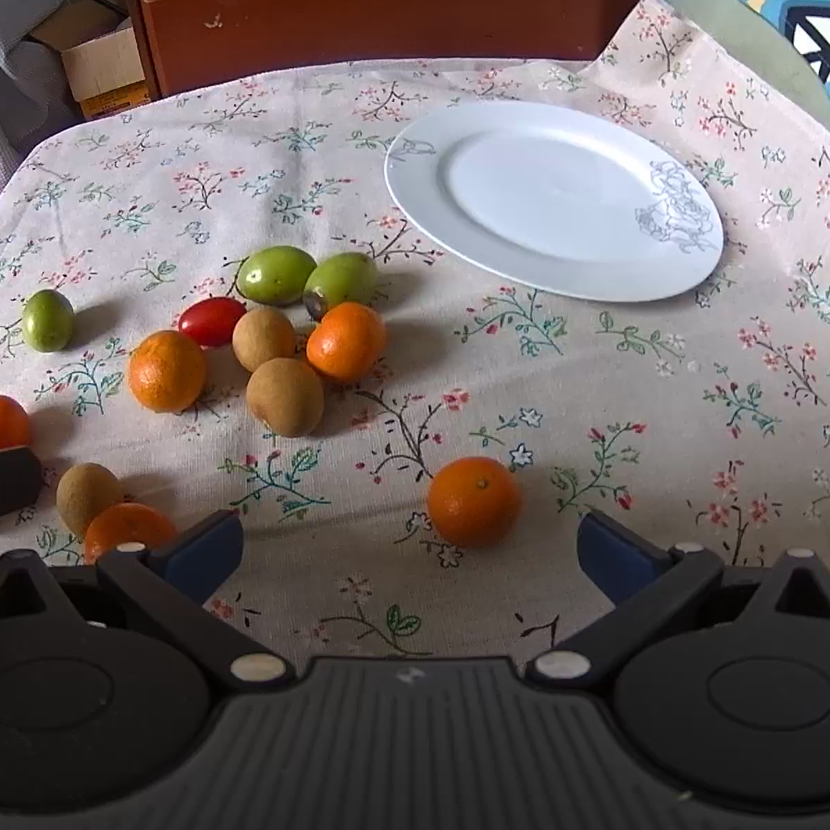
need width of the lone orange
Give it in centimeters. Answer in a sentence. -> The lone orange measures 3.0 centimetres across.
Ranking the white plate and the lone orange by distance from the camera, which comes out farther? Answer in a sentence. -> When the white plate and the lone orange are compared by camera distance, the farther is the white plate.
